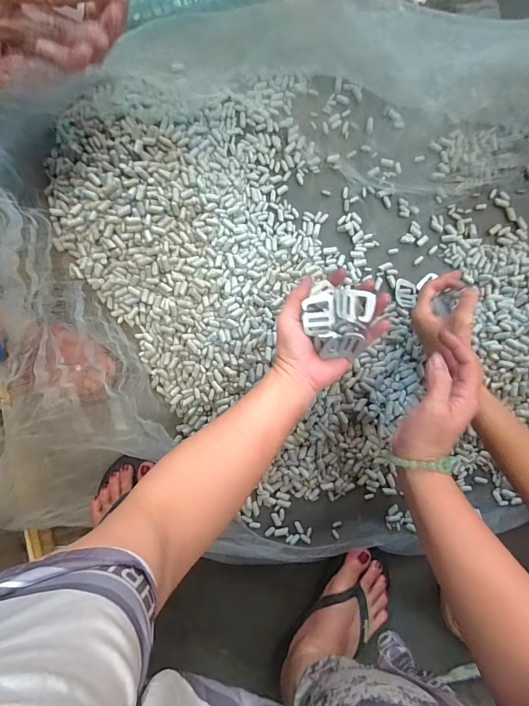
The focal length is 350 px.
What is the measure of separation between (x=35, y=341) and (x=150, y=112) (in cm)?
34.0

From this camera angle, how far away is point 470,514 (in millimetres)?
311

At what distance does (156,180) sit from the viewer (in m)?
0.473

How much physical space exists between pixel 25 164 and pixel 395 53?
522 mm

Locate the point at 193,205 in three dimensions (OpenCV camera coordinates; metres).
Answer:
(-0.097, -0.203, 0.487)

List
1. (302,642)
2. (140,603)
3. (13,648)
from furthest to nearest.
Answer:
(302,642)
(140,603)
(13,648)

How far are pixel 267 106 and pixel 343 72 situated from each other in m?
0.117

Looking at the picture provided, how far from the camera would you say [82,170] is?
0.471 m

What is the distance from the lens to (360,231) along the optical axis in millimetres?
518

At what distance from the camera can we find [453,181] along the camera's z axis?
0.514 meters

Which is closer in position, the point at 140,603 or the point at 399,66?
the point at 140,603

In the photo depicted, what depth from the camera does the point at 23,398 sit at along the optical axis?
0.384 metres

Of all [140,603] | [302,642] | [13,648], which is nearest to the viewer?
[13,648]

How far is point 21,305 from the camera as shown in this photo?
0.398 meters

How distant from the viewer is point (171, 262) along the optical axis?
1.611 ft

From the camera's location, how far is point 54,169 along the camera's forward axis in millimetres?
499

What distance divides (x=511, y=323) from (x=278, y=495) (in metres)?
0.405

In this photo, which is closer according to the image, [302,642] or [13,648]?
[13,648]

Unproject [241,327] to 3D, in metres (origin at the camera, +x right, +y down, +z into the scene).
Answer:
(-0.031, -0.035, 0.486)

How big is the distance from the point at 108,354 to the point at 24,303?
119 mm

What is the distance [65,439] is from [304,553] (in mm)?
351

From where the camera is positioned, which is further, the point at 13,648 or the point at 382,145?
the point at 382,145

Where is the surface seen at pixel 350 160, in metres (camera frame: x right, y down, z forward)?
(0.126, -0.281, 0.520)
